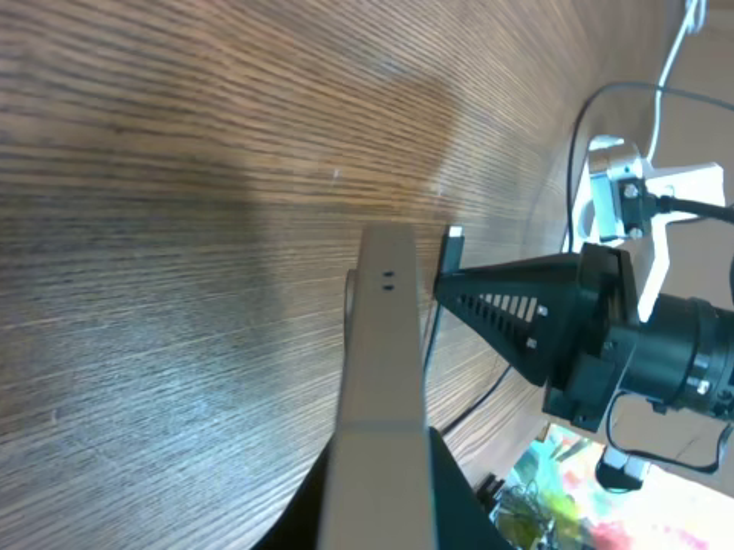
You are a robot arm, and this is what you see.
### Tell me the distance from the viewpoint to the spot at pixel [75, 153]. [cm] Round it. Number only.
11

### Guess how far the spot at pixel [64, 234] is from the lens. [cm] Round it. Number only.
12

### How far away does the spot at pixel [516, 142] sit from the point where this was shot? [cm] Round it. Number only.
33

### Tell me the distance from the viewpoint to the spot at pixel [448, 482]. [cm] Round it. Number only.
7

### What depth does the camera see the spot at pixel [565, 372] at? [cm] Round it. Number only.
25

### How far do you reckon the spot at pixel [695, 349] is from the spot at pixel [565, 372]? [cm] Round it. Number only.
6

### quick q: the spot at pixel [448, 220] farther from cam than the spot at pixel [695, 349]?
yes

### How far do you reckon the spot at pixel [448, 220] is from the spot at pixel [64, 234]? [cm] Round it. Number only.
20

